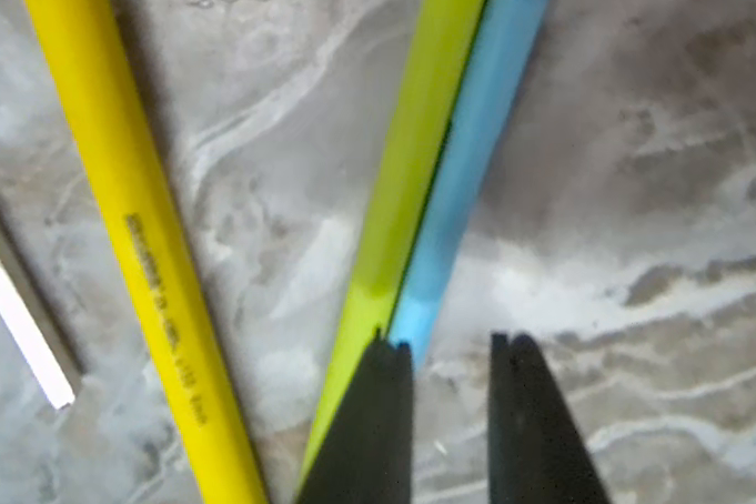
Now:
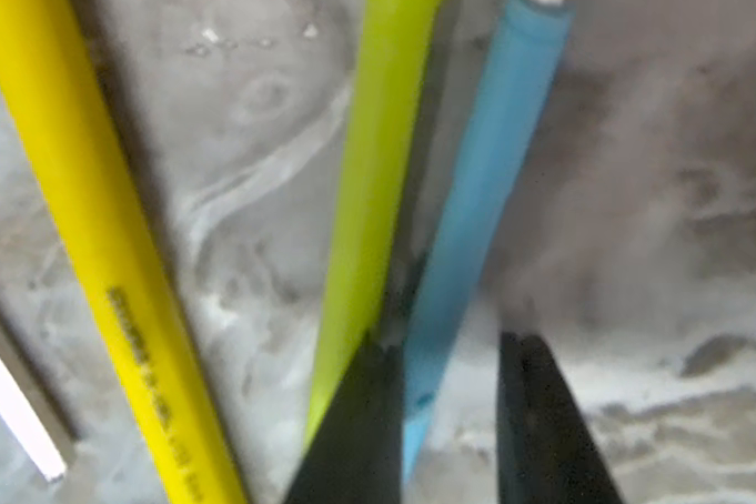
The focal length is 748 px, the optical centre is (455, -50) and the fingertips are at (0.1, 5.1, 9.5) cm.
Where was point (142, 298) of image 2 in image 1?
[155, 225]
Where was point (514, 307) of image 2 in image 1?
[479, 240]
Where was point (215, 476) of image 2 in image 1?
[217, 399]
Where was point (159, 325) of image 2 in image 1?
[169, 252]
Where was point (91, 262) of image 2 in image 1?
[114, 198]
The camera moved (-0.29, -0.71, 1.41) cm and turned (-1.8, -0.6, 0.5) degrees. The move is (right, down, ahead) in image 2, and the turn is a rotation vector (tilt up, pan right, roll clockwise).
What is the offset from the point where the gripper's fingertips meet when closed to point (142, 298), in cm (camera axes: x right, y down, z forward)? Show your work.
In image 1: (155, 225)
Lens distortion: small
Corrected for the turn = (155, 225) rotated by (1.8, 0.6, -0.5) degrees = (170, 200)
Shift in y = 200 − 298 = -98 px
Pixels from centre = 200 − (-50) = 250 px
Depth = (focal length × move down − pixels from centre × move ahead) / shift = (748 × (-0.71) − 250 × 1.41) / (-98) = (-531.08 − 352.5) / (-98) = -883.58 / (-98) = 9.0 cm
Right of the camera ≈ -3.8 cm
Down from the camera ≈ 3.9 cm
From the fingertips = (right, down, depth) − fingertips = (-3.8, 3.9, 9.0) − (0.1, 5.1, 9.5) = (-3.9, -1.2, -0.5) cm
If I closed now, would that point be between the fingertips? maybe
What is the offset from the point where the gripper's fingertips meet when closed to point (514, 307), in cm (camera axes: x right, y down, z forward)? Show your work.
In image 1: (479, 240)
Lens distortion: small
Corrected for the turn = (479, 240) rotated by (1.8, 0.6, -0.5) degrees = (489, 213)
Shift in y = 213 − 307 = -94 px
Pixels from centre = 213 − (-50) = 263 px
Depth = (focal length × move down − pixels from centre × move ahead) / shift = (748 × (-0.71) − 263 × 1.41) / (-94) = (-531.08 − 370.83) / (-94) = -901.91 / (-94) = 9.6 cm
Right of the camera ≈ 0.8 cm
Down from the camera ≈ 4.3 cm
From the fingertips = (right, down, depth) − fingertips = (0.8, 4.3, 9.6) − (0.1, 5.1, 9.5) = (0.7, -0.8, 0.1) cm
If I closed now, would that point be between the fingertips? yes
